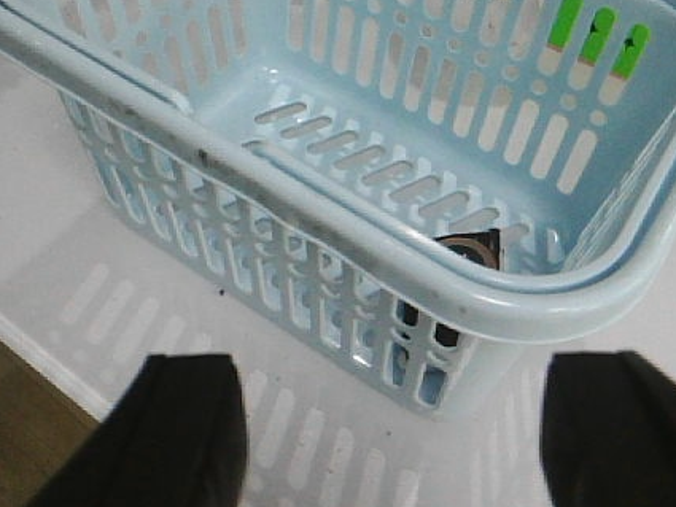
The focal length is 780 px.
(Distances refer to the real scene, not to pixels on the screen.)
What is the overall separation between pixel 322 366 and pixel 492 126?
0.607 feet

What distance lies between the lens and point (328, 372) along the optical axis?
43.7 cm

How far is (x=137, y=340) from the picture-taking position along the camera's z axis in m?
0.442

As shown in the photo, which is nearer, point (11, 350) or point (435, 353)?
point (435, 353)

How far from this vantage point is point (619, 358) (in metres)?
0.109

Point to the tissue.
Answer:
[477,248]

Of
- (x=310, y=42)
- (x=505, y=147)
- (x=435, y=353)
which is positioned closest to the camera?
(x=435, y=353)

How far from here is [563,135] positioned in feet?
1.466

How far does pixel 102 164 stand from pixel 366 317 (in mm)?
170

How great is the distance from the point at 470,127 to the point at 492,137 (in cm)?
2.1

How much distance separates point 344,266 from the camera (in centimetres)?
32.8

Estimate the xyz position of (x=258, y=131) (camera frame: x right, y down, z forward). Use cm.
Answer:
(-5.3, -8.1, 51.8)

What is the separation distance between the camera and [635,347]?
45.7 cm

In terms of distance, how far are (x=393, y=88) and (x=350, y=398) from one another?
8.23 inches

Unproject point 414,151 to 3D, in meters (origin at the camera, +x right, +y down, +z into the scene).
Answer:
(0.051, -0.068, 0.516)

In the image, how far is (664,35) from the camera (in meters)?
0.368

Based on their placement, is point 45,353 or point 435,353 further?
point 45,353

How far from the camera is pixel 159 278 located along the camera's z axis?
1.521 feet
